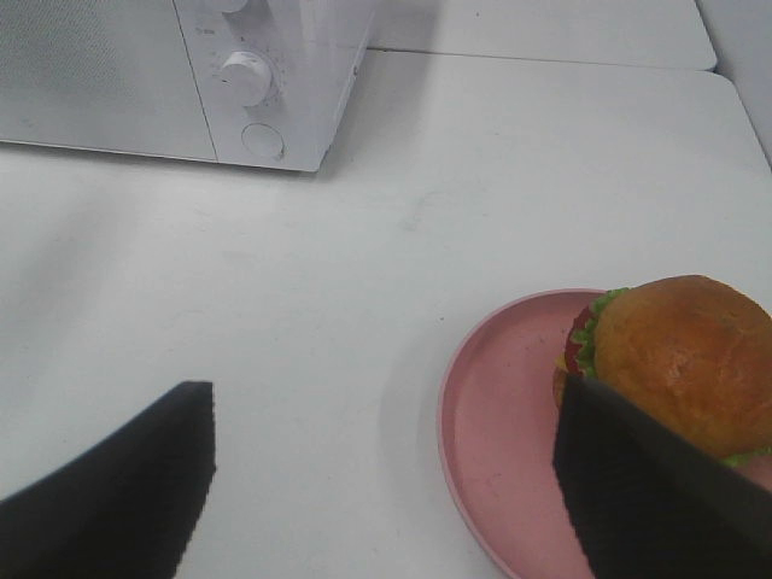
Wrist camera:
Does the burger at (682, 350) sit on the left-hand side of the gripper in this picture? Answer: No.
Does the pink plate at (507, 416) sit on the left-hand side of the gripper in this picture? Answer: No.
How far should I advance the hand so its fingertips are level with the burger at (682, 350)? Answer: 5.9 inches forward.
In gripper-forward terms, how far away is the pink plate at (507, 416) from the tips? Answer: Estimated 8.7 inches.
